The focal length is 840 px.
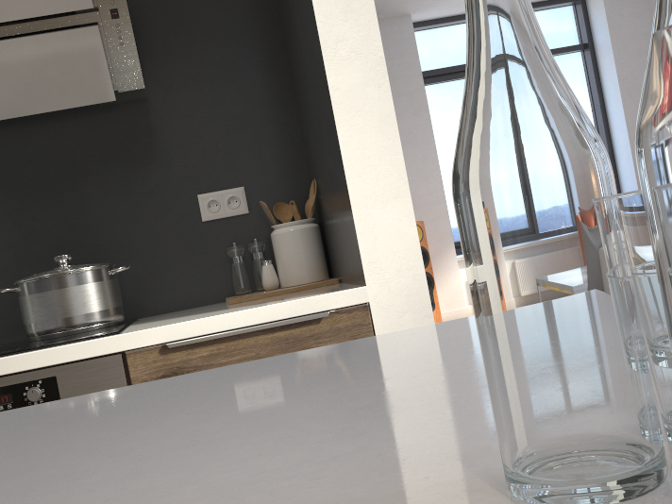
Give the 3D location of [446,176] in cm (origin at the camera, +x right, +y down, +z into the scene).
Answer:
(114, -77, 872)

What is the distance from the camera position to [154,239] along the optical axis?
8.37 ft

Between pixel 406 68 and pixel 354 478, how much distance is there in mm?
8026

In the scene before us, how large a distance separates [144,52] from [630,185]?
23.3 feet

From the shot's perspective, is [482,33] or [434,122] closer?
[482,33]

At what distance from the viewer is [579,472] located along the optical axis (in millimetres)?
328

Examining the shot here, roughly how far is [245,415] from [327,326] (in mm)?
1376

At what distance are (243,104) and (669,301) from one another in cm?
239

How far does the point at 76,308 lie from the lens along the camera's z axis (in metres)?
2.22

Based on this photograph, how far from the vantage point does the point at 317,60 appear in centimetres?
211

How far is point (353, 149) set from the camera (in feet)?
6.70

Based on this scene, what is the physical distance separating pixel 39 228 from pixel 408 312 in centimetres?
118

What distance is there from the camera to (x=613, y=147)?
888 cm

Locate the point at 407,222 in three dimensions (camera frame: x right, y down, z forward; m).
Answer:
(0.17, -0.07, 2.06)

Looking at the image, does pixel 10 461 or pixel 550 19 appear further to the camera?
pixel 550 19

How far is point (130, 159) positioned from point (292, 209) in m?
0.52

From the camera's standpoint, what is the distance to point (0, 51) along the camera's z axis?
2.29m

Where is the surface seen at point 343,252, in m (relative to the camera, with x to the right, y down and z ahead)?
(0.02, 0.00, 2.28)

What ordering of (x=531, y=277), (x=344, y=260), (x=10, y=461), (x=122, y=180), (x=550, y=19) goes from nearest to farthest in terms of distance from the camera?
(x=531, y=277), (x=10, y=461), (x=344, y=260), (x=122, y=180), (x=550, y=19)

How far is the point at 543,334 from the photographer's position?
1.08 feet

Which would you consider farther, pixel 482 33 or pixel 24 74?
pixel 24 74

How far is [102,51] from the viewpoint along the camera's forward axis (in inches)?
93.2

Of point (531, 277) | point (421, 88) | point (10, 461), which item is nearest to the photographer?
point (531, 277)
